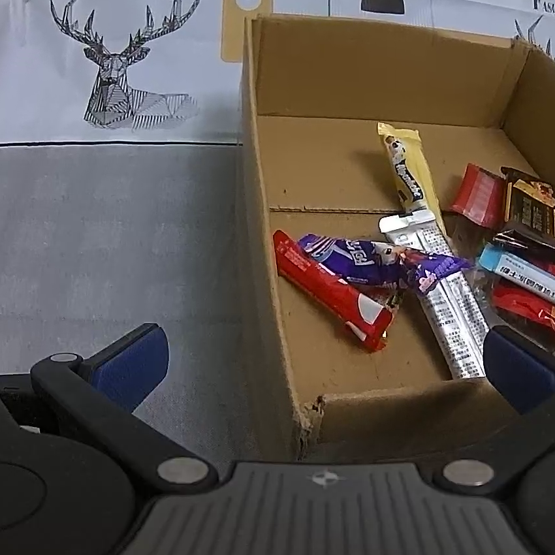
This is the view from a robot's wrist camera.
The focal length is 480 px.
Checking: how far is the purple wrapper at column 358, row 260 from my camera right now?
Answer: 28.8 cm.
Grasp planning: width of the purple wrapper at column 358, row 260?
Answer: 2.7 cm.
